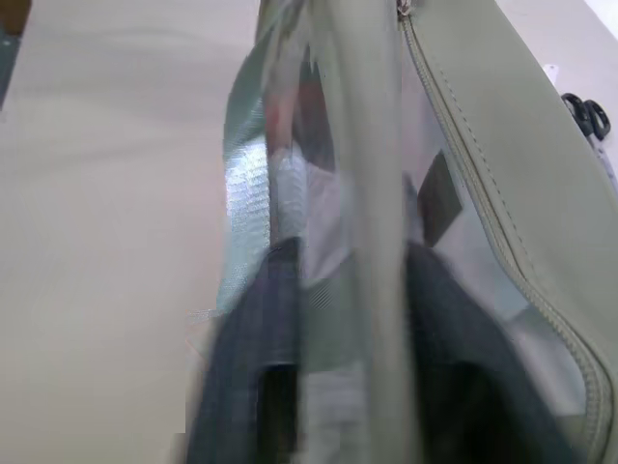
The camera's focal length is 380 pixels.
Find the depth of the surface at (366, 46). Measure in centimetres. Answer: 8.0 centimetres.
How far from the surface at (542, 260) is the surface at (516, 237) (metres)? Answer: Around 0.007 metres.
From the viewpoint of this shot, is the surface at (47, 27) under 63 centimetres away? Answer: yes
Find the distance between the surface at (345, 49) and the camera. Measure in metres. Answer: 0.080 metres.
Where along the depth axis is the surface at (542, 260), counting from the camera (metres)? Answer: Its depth is about 0.086 metres.
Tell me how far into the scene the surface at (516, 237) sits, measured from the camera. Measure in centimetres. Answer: 8.8 centimetres.
